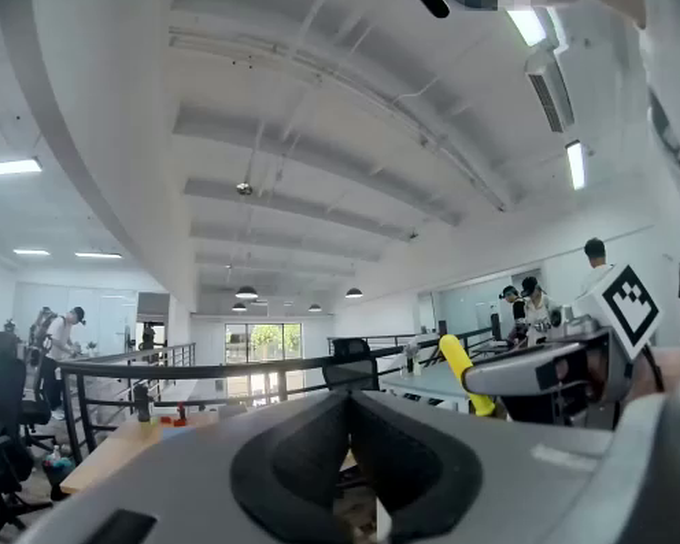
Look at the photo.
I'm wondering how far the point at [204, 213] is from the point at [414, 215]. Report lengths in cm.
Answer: 487.3 centimetres
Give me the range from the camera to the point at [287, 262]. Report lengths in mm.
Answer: 6197 millimetres
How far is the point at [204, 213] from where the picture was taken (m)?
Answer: 4.049 metres
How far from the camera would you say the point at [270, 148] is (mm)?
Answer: 2557 millimetres
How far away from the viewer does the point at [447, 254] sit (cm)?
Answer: 496.2 centimetres
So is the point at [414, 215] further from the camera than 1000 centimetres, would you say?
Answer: no
